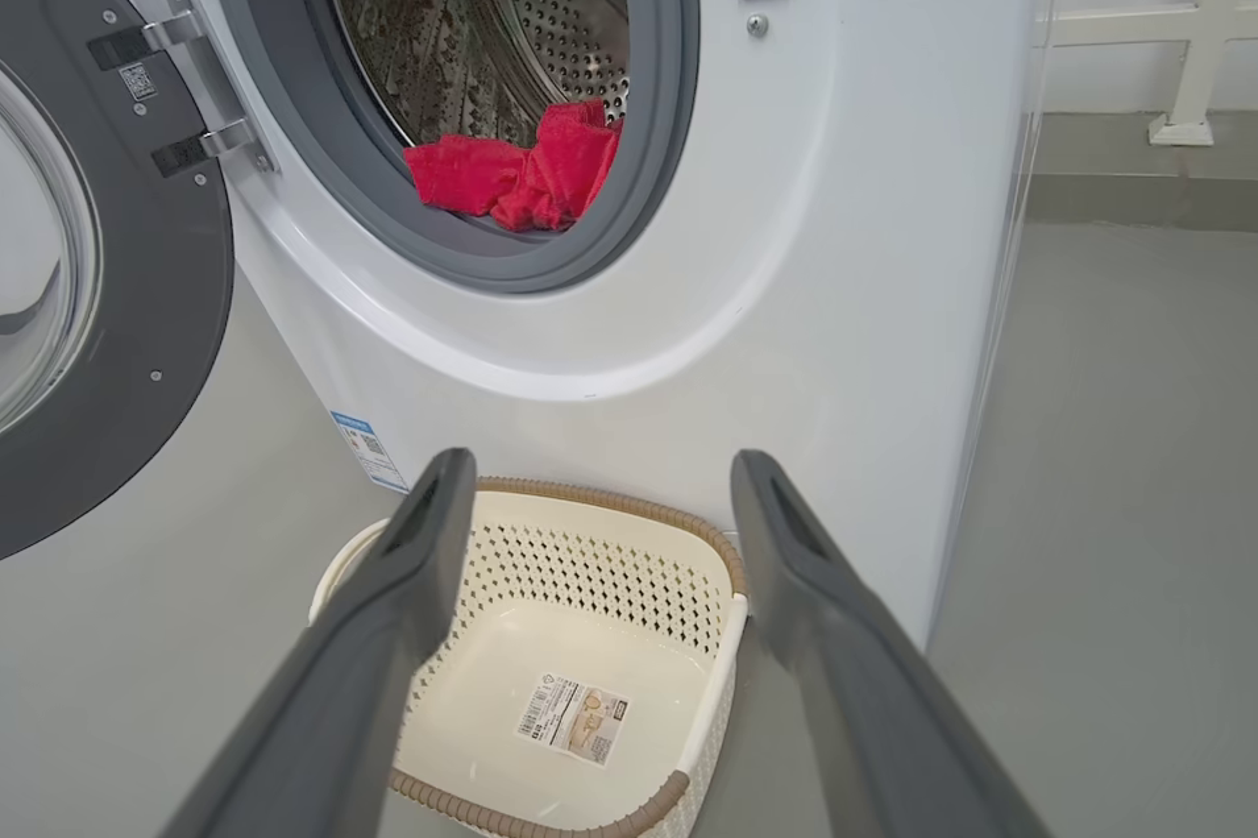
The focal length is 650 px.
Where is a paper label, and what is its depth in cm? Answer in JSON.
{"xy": [573, 714], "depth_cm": 54.4}
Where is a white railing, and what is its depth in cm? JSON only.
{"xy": [1211, 23], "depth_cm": 82.6}
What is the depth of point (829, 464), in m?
0.38
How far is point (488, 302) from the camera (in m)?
0.49
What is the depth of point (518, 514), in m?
0.58
